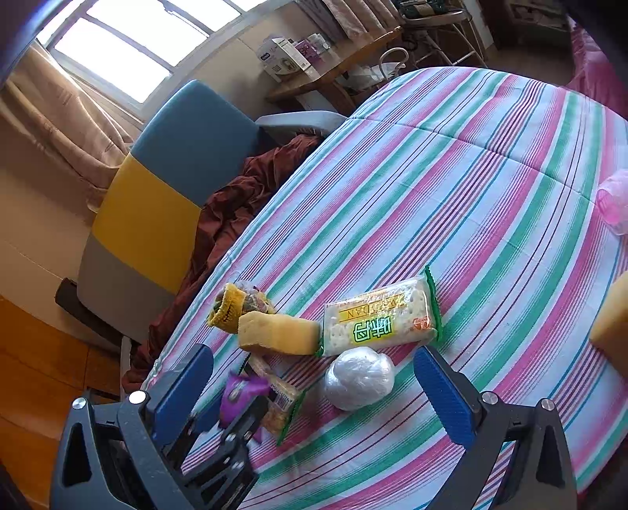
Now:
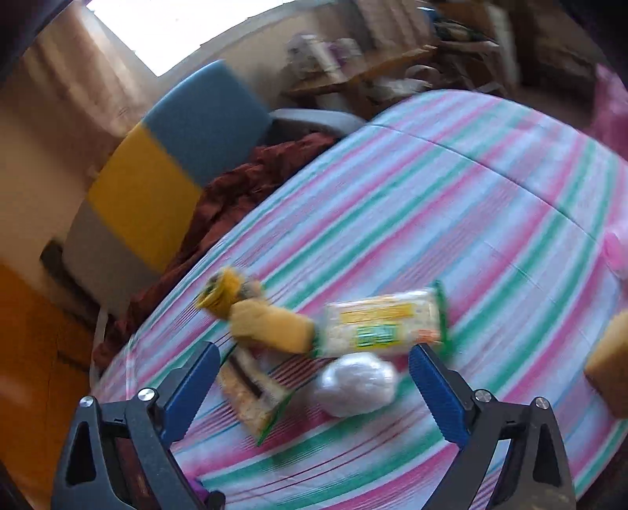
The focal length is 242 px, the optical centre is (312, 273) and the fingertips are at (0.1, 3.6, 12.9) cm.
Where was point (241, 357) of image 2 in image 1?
[255, 365]
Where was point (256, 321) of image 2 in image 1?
[261, 330]
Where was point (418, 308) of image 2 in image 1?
[411, 297]
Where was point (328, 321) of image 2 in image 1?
[329, 320]
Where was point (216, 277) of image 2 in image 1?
[222, 293]
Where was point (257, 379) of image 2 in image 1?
[271, 384]
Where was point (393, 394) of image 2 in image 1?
[393, 384]
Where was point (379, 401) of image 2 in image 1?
[380, 392]
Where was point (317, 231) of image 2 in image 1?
[311, 234]
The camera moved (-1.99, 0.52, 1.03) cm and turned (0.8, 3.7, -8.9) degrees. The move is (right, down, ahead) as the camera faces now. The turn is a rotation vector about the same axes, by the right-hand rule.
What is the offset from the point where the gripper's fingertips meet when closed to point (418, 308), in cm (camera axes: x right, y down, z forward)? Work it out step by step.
Same point in image 1: (411, 297)
Lens distortion: too large to triangulate
Depth by eye ≈ 16.5 cm
Right of the camera ≈ 7.8 cm
Down from the camera ≈ 2.6 cm
From the fingertips = (right, down, depth) - fingertips = (7.8, 2.6, 16.5) - (0.1, 3.6, 12.9) = (7.7, -1.0, 3.6) cm
Between the fingers? no
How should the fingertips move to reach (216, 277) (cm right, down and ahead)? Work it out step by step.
Same point in image 1: (222, 293)
Lens distortion: small
Without the rotation = (222, 293) rotated by (-0.8, -3.7, 8.9) degrees = (201, 281)
Shift in x = 201 - 216 = -15 px
Pixels from centre = 201 - 312 = -111 px
Depth = (focal length * move right - pixels from centre * move ahead) / shift = (242 * (-1.99) - (-111) * 1.03) / (-15) = (-481.58 - (-114.33)) / (-15) = -367.25 / (-15) = 24.5 cm
Right of the camera ≈ -10.2 cm
Down from the camera ≈ 0.4 cm
From the fingertips = (right, down, depth) - fingertips = (-10.2, 0.4, 24.5) - (0.1, 3.6, 12.9) = (-10.3, -3.2, 11.6) cm
Between the fingers? no
